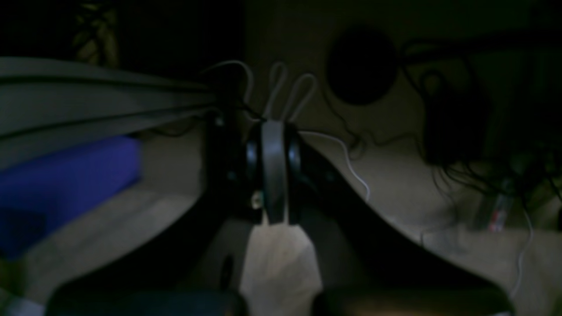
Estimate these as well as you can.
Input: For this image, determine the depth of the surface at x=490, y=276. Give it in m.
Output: 0.974 m
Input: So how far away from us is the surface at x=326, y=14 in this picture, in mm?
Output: 726 mm
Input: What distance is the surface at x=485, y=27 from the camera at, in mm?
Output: 748 mm
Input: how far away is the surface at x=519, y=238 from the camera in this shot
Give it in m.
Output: 0.936 m
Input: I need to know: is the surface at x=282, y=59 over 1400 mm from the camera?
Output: No
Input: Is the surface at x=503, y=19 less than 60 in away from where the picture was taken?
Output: Yes
